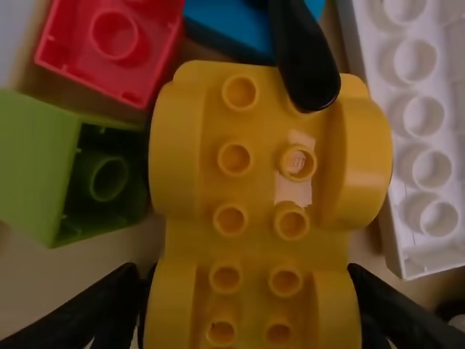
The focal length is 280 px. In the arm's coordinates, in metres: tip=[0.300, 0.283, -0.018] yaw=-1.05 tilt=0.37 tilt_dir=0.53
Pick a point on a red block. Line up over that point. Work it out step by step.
Red block: at (108, 44)
Going straight down, the gripper lands at: (240, 280)
Gap right in the picture: about -0.037 m
Gap up in the picture: about 0.073 m
Picture right, in the arm's axes = (cos(yaw), sin(yaw)) = (cos(-1.05), sin(-1.05)) = (0.498, -0.867)
Picture up, in the arm's axes = (-sin(yaw), cos(yaw)) = (0.867, 0.498)
Move = gap right * picture right + gap up * picture up = -0.037 * (0.498, -0.867) + 0.073 * (0.867, 0.498) = (0.045, 0.068) m
Target = tip + move = (0.300, 0.283) + (0.045, 0.068) = (0.345, 0.351) m
Distance to move = sqrt(0.045^2 + 0.068^2) = 0.082 m
Already lined up (within 0.02 m)? 0.082 >= 0.02, so no
